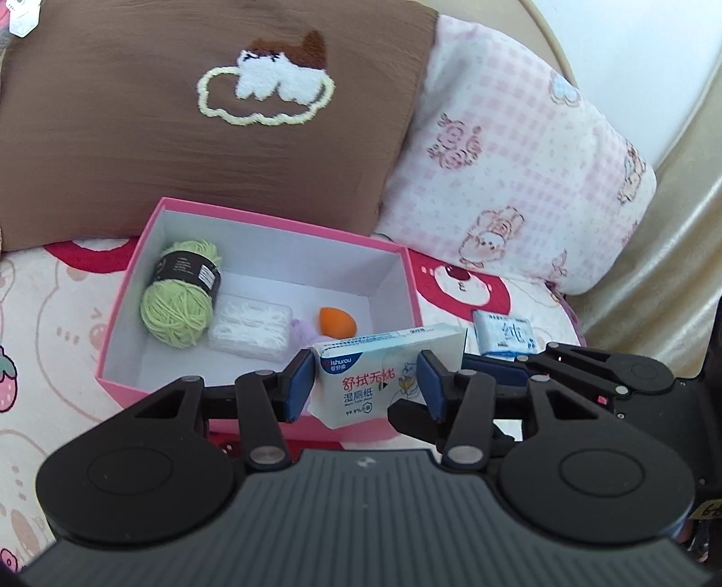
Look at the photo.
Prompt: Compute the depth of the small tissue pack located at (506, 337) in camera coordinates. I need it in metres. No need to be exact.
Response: Looks like 0.49 m.

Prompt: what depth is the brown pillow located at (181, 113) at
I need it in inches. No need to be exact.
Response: The camera is 12 in from the brown pillow located at (181, 113).

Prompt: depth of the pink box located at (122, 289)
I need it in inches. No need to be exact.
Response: I'd say 9 in.

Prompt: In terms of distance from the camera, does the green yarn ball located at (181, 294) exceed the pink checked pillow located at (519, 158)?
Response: No

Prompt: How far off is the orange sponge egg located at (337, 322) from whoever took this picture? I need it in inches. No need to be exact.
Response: Roughly 15 in.

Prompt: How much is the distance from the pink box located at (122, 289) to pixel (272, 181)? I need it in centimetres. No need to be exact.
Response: About 21 cm, straight-line.

